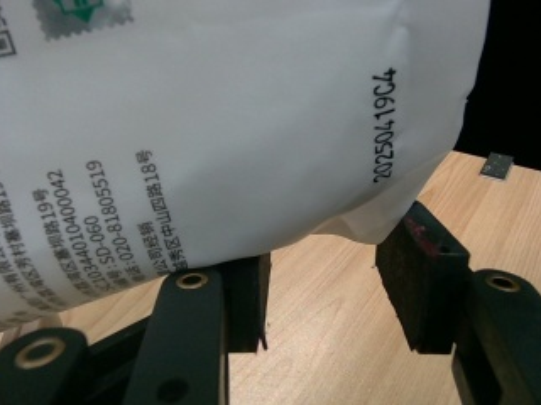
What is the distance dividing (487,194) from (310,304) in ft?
0.62

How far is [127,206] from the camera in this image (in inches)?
2.50

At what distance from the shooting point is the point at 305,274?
0.24m

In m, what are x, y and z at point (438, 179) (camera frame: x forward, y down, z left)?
(0.319, -0.020, -0.150)

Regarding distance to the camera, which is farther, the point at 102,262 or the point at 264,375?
the point at 264,375

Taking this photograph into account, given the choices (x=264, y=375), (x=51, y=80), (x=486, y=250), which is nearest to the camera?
(x=51, y=80)

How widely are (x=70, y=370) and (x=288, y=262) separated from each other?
0.20 meters

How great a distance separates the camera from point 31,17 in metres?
0.06

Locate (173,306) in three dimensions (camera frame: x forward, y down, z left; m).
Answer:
(0.063, 0.018, 0.016)

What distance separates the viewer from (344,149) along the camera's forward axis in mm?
63

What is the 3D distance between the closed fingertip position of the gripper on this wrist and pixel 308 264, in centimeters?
13.9

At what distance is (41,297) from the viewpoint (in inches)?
2.74

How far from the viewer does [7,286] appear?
6.6cm

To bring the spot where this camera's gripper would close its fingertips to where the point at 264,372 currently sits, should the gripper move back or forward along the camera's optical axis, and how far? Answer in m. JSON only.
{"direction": "forward", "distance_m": 0.073}

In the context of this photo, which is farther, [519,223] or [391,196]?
[519,223]

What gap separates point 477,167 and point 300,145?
32.8cm

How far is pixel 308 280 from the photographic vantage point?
23.5 centimetres

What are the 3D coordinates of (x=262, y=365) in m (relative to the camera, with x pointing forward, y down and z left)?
(0.189, 0.084, 0.004)

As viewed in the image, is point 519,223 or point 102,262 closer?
point 102,262

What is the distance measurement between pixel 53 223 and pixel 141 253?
0.01 metres

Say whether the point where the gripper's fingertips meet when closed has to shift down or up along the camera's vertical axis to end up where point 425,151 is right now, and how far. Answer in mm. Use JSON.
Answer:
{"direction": "up", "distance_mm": 17}

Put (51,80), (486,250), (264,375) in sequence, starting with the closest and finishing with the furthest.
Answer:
1. (51,80)
2. (264,375)
3. (486,250)

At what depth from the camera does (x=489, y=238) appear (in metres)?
0.25

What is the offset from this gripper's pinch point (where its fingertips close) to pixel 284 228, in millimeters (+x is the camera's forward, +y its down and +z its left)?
(-42, -3, 13)

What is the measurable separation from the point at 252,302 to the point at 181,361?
25mm

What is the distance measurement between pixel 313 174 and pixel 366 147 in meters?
0.01

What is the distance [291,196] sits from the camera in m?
0.07
